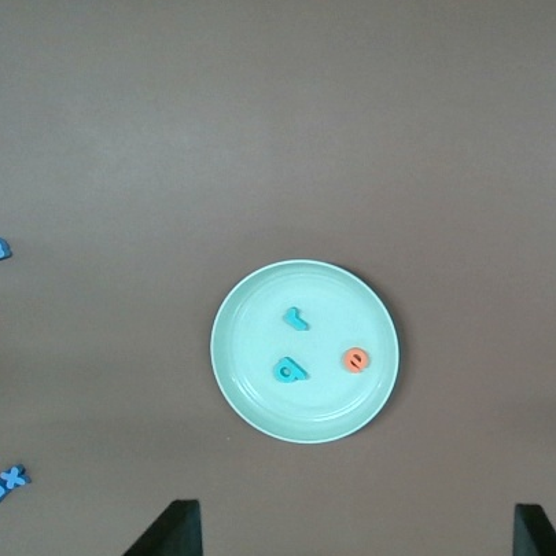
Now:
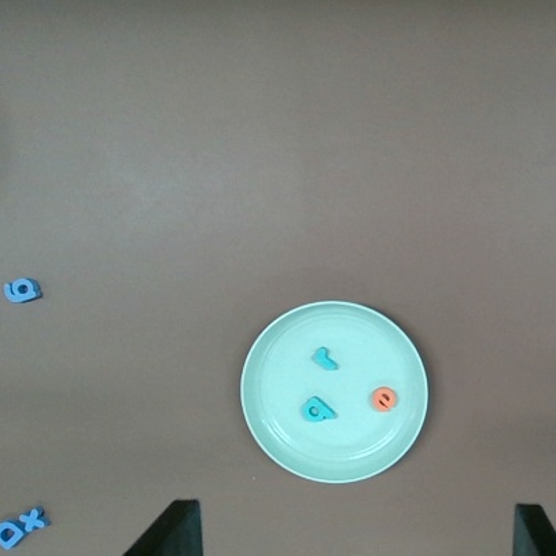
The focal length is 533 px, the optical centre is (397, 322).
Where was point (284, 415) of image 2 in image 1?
[256, 375]
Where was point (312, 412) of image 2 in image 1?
[283, 373]
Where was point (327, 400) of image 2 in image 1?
[298, 360]
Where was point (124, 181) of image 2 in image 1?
[88, 137]
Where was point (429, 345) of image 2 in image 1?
[401, 305]
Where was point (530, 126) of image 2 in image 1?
[505, 76]
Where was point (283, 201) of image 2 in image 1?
[250, 156]
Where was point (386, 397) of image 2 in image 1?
[358, 358]
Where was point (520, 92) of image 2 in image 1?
[495, 39]
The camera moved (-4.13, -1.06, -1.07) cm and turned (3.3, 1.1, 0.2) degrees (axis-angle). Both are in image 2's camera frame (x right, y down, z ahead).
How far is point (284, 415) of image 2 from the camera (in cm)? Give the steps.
In image 1: (256, 375)
Lens distortion: small
Without the rotation = (256, 375) rotated by (-3.3, -1.1, -0.2) degrees = (244, 407)
Parallax in x = 244 − 284 = -40 px
Pixels from centre = 244 − 397 = -153 px
Depth = (focal length × move right − pixels from centre × move ahead) / parallax = (533 × (-4.13) − (-153) × (-1.07)) / (-40) = (-2201.29 − 163.71) / (-40) = -2365 / (-40) = 59.1 cm
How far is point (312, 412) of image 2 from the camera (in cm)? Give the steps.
In image 1: (283, 373)
Lens distortion: small
Without the rotation = (283, 373) rotated by (-3.3, -1.1, -0.2) degrees = (272, 405)
Parallax in x = 272 − 312 = -40 px
Pixels from centre = 272 − 397 = -125 px
Depth = (focal length × move right − pixels from centre × move ahead) / parallax = (533 × (-4.13) − (-125) × (-1.07)) / (-40) = (-2201.29 − 133.75) / (-40) = -2335.04 / (-40) = 58.4 cm
